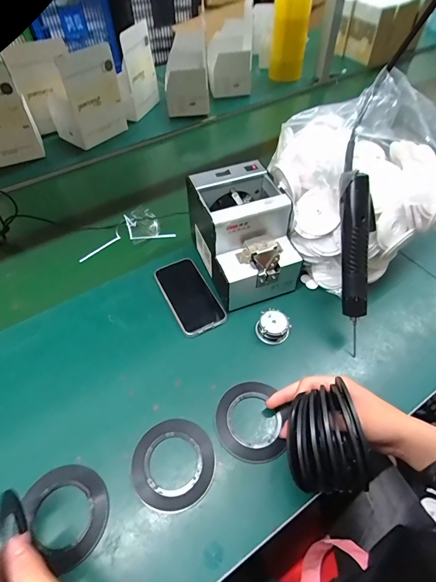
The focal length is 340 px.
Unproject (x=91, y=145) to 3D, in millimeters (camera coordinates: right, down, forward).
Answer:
(-326, -374, 868)

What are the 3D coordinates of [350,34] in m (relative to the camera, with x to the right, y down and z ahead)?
(0.453, -0.876, 1.152)

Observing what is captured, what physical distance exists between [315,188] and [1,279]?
571 millimetres

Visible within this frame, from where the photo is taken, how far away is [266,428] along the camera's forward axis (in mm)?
440

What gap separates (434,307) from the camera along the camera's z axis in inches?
21.89

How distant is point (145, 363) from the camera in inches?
19.69

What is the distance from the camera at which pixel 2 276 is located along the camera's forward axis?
629 millimetres

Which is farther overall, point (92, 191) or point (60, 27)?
point (60, 27)

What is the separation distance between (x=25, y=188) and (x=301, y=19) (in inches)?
36.26

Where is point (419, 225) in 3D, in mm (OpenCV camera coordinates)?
(296, -96, 495)

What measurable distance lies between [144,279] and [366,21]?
117.2cm

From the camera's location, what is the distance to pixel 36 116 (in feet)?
2.877

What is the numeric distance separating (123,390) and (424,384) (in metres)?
0.429

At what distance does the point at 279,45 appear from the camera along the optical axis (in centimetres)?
102.8

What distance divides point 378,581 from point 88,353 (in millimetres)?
438

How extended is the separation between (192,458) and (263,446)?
3.53 inches

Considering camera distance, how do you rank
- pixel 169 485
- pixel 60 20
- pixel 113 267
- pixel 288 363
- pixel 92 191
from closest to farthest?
pixel 169 485, pixel 288 363, pixel 113 267, pixel 92 191, pixel 60 20

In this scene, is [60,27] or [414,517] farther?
[60,27]

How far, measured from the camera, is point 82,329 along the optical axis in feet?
1.748

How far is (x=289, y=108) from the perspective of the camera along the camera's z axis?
110.0 cm

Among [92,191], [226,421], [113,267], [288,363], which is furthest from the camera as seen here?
[92,191]

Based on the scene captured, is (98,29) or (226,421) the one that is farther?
(98,29)

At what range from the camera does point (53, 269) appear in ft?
2.106
